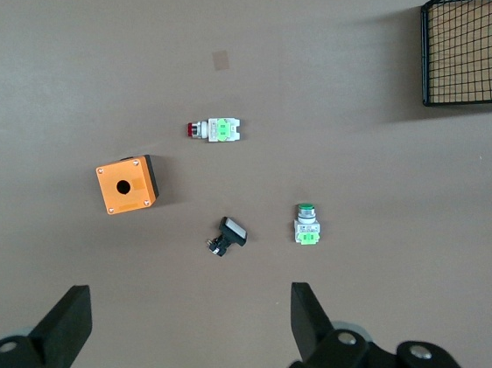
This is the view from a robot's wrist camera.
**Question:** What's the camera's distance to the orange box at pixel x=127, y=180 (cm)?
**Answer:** 51.6 centimetres.

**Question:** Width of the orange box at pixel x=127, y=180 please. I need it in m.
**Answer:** 0.083 metres.

